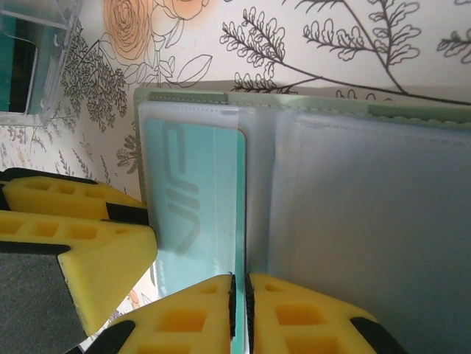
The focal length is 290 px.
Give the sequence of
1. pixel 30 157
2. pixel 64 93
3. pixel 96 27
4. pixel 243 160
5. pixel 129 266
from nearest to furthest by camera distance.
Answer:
pixel 243 160 → pixel 129 266 → pixel 96 27 → pixel 64 93 → pixel 30 157

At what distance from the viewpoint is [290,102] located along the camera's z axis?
8.2 centimetres

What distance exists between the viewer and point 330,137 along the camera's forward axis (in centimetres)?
7.4

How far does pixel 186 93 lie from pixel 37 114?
17.2 centimetres

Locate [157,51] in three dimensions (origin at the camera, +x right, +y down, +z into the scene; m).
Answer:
(-0.032, -0.050, 0.115)

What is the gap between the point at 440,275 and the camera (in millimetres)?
64

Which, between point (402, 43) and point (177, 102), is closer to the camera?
point (402, 43)

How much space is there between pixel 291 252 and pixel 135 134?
94 mm

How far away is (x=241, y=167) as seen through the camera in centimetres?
9.2

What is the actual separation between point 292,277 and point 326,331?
33 mm

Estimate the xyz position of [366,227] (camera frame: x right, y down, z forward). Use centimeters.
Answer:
(3.3, 1.3, 7.3)

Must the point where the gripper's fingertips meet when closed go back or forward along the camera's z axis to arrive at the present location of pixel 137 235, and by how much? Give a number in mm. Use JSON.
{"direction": "forward", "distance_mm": 22}

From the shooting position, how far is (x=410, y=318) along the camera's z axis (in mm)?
71

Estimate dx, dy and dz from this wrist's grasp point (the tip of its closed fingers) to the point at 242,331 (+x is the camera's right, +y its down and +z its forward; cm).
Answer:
(0.1, 2.3, 1.5)

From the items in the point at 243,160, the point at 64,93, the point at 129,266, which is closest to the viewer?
the point at 243,160

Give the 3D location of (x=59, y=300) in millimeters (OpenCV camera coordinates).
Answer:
(-59, 41, 94)

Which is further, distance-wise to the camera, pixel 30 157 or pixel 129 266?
pixel 30 157

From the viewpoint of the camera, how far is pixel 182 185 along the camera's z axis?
11.4 cm

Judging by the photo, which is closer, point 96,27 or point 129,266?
point 129,266

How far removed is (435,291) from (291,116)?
0.06 m

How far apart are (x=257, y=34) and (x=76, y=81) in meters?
0.13

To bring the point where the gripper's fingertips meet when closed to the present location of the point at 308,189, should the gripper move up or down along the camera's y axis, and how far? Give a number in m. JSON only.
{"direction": "up", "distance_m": 0.032}

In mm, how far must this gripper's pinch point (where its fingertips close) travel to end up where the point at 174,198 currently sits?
46

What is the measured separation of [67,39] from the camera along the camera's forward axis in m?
0.16

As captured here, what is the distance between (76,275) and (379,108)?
10.2 centimetres

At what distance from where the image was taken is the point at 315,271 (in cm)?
8.5

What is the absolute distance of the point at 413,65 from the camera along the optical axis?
61 millimetres
